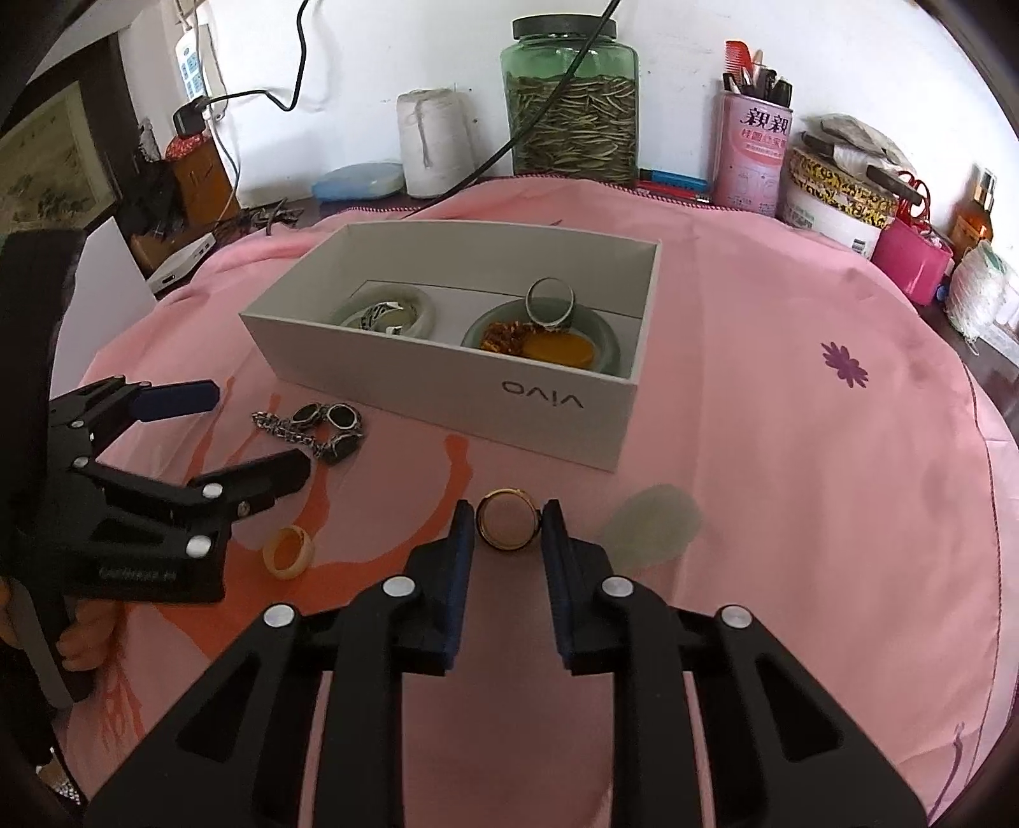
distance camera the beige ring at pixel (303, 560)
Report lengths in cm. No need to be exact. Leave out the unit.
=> 12
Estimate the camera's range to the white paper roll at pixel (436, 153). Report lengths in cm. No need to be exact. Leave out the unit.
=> 31
